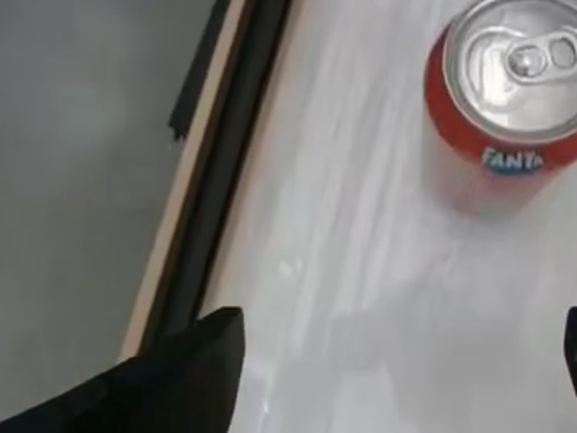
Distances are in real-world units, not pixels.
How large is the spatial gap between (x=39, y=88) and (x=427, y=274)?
1.378m

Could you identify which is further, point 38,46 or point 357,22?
point 38,46

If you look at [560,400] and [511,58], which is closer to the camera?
[511,58]

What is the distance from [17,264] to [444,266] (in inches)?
51.10

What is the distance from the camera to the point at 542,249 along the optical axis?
269 millimetres

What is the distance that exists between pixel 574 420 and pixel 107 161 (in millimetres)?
1254

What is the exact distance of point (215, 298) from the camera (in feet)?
1.006

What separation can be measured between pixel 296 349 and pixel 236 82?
150 millimetres

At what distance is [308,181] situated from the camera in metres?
0.304

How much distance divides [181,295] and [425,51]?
189 mm

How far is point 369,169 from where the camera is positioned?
0.975 feet

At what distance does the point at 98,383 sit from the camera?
2.93 inches

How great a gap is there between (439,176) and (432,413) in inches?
4.86

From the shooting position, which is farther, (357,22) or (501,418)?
(357,22)

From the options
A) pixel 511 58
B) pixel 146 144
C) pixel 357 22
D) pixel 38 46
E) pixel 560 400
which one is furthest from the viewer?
pixel 38 46

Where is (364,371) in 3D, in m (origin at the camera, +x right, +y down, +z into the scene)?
(0.040, 0.081, 0.281)

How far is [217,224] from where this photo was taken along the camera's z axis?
0.305 meters

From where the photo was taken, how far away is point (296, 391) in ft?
0.943

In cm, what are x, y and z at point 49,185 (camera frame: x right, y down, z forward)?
(-56.3, -7.3, 137.5)

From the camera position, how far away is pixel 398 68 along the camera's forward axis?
303 millimetres

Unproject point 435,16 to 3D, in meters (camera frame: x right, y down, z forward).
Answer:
(0.083, -0.112, 0.303)

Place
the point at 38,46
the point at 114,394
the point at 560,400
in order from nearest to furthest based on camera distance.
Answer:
the point at 114,394, the point at 560,400, the point at 38,46

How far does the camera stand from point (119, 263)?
1.299 metres
